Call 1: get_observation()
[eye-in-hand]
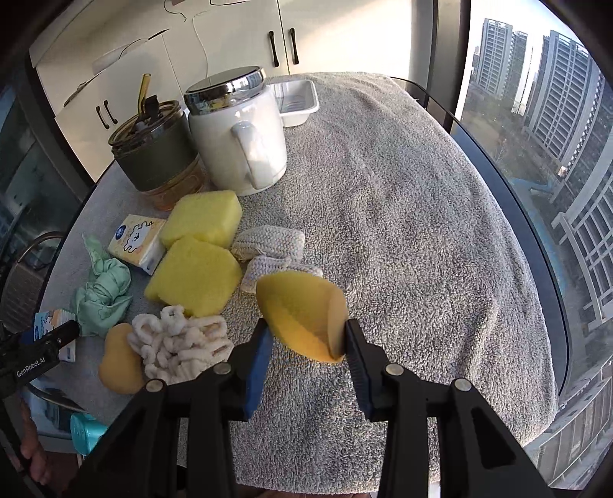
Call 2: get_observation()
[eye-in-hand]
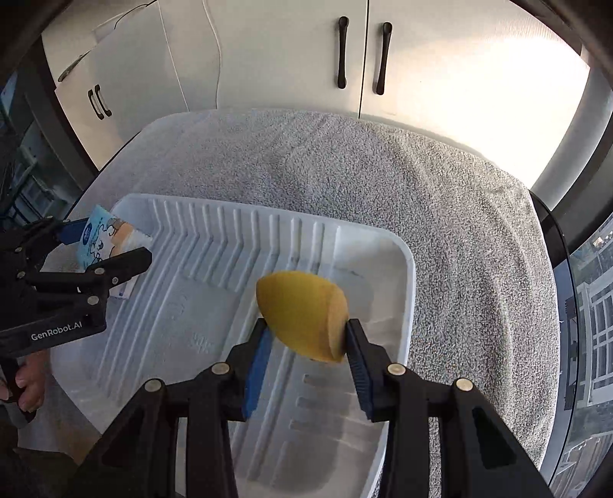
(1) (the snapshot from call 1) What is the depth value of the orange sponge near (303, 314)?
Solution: The range from the camera to the orange sponge near (303, 314) is 9.8 centimetres.
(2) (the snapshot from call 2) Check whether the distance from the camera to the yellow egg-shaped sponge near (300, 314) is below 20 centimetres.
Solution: Yes.
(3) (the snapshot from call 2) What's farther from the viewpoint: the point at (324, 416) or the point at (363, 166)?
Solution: Between the point at (324, 416) and the point at (363, 166), the object deeper in the scene is the point at (363, 166).
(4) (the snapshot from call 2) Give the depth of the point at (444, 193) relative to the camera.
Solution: Measured from the camera, the point at (444, 193) is 20.1 centimetres away.
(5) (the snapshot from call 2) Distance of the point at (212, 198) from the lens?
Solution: From the lens, the point at (212, 198) is about 20.6 centimetres away.
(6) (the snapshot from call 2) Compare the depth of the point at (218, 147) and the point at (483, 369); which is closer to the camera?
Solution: The point at (218, 147) and the point at (483, 369) differ in depth, and the closer of them is the point at (483, 369).
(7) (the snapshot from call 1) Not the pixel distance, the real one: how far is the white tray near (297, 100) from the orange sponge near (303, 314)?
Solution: The actual distance between the white tray near (297, 100) and the orange sponge near (303, 314) is close to 41.9 centimetres.
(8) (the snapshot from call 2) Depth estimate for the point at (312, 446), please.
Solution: Measured from the camera, the point at (312, 446) is 10.9 centimetres away.
